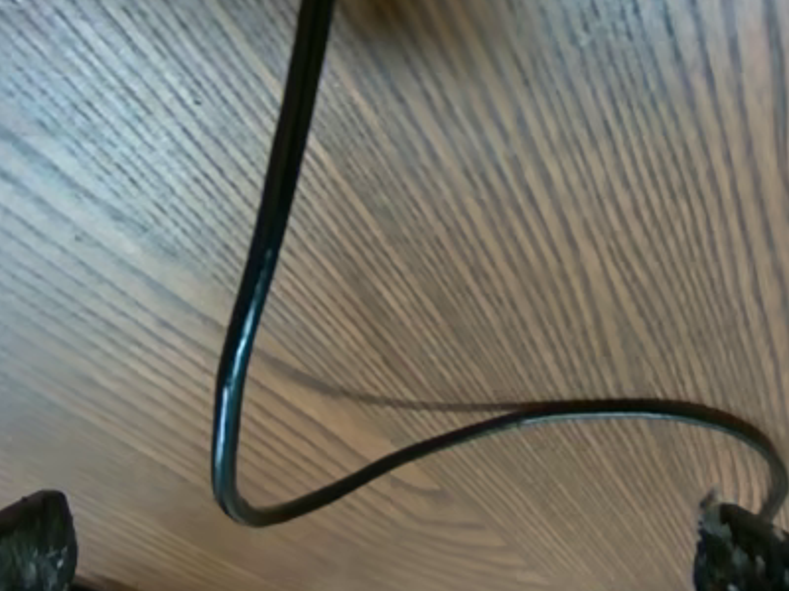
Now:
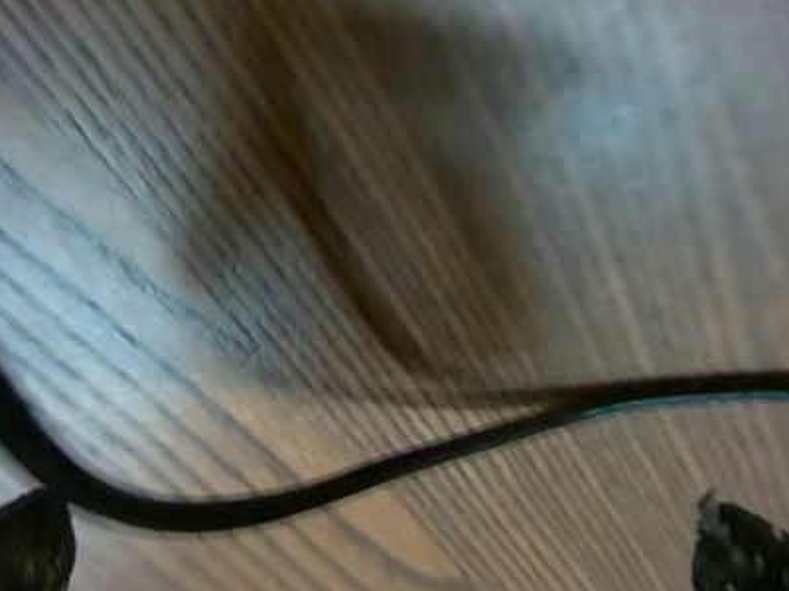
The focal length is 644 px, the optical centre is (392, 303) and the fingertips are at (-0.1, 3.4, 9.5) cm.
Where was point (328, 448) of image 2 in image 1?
[362, 428]
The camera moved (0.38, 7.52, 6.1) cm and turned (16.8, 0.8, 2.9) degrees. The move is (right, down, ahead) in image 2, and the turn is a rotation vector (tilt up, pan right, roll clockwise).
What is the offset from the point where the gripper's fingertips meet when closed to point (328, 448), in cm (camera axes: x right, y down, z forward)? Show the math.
Match in image 1: (362, 428)
Lens distortion: small
With the camera's turn undone = (362, 428) rotated by (-16.8, -0.8, -2.9) degrees = (361, 644)
Parallax in y = 644 - 448 = 196 px
Pixels from centre = 644 - 303 = 341 px
Depth = (focal length * move down - pixels from centre * move ahead) / parallax = (644 * 7.52 - 341 * 6.1) / 196 = (4842.88 - 2080.1) / 196 = 2762.78 / 196 = 14.1 cm
Right of the camera = (x - centre x) * depth / focal length = (328 - 392) * 14.1 / 644 = -1.4 cm
Down from the camera = (y - centre y) * depth / focal length = (448 - 303) * 14.1 / 644 = 3.2 cm
Offset = (right, down, depth) - fingertips = (-1.4, 3.2, 14.1) - (-0.1, 3.4, 9.5) = (-1.3, -0.2, 4.6) cm
Between the fingers? no
